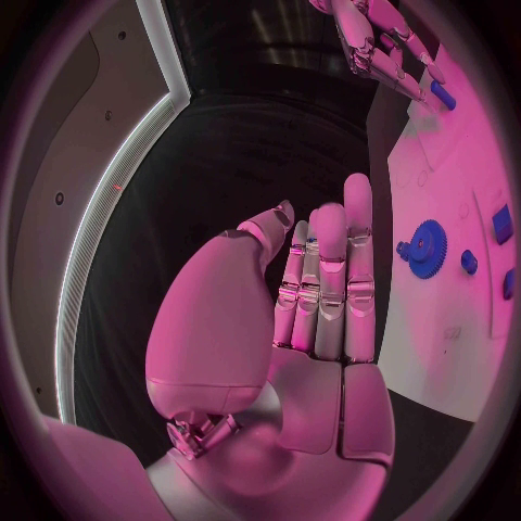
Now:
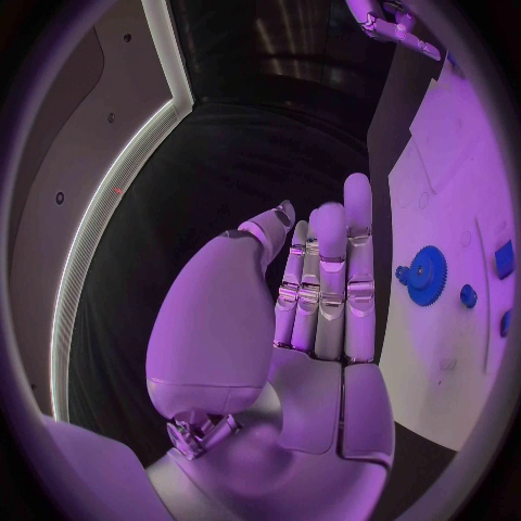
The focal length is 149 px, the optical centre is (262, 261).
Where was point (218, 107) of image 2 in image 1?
[215, 99]
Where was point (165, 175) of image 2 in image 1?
[164, 169]
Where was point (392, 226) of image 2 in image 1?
[392, 207]
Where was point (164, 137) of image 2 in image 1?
[162, 132]
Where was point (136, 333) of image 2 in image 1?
[140, 327]
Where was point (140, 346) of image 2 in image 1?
[145, 340]
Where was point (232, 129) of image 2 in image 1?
[231, 120]
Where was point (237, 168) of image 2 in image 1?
[236, 158]
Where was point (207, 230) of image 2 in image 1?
[209, 220]
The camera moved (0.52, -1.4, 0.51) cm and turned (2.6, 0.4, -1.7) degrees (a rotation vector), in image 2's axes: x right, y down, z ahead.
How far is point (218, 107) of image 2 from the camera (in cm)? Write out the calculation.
In image 1: (215, 99)
Lens distortion: too large to triangulate
Estimated depth ≈ 106.6 cm
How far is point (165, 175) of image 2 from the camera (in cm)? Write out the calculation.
In image 1: (164, 169)
Lens distortion: too large to triangulate
Estimated depth ≈ 83.4 cm
